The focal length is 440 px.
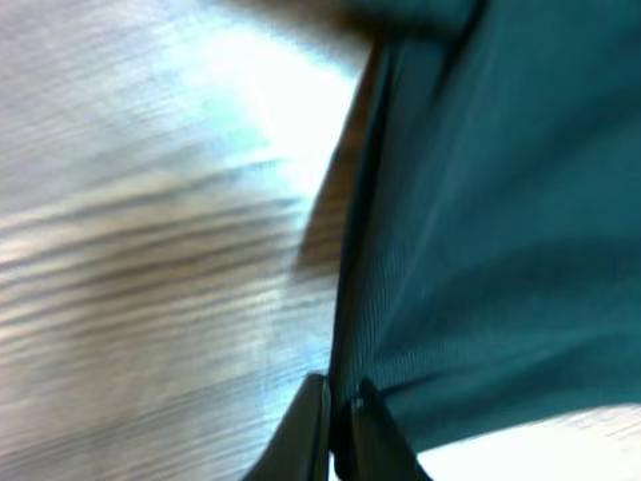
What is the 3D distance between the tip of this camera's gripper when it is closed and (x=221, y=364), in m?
0.064

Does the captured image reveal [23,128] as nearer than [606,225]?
Yes

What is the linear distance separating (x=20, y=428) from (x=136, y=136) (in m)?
0.098

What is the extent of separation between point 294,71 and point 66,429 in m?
0.137

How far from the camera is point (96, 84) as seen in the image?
136 mm

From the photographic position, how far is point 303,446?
62mm

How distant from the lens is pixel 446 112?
148 mm

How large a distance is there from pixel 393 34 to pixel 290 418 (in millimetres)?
129

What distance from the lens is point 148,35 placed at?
0.448 ft

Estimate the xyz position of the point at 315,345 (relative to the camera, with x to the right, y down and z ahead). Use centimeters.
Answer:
(-0.1, 3.6, 15.1)

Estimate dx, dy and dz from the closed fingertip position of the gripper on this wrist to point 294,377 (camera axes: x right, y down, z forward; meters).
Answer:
(-0.013, 0.013, 0.056)

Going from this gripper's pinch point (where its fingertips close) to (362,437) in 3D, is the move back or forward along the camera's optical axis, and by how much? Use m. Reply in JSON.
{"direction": "back", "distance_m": 0.030}

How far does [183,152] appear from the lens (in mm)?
141

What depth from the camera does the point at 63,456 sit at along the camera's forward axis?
142 millimetres

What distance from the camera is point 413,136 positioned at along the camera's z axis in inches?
5.81

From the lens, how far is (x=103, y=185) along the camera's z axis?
0.138 metres

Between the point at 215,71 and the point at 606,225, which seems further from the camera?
the point at 606,225

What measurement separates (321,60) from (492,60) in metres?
0.060

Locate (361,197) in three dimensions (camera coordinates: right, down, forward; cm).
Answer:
(1.4, -1.5, 14.9)

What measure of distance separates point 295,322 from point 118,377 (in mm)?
59

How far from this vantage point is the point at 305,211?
0.483 ft

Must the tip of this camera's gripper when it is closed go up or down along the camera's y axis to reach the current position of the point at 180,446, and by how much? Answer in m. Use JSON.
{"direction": "down", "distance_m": 0.035}

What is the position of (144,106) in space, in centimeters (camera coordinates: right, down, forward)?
(-5.5, -4.2, 13.8)

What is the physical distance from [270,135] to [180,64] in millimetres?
35
